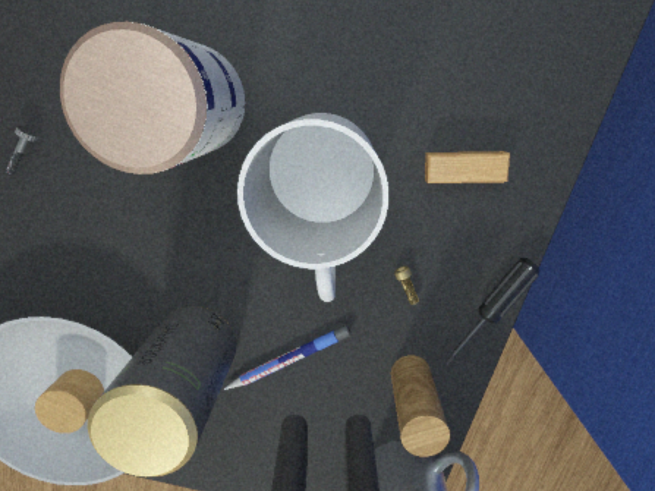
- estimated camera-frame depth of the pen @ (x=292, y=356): 40.5 cm
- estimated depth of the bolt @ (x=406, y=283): 38.3 cm
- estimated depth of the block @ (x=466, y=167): 34.8 cm
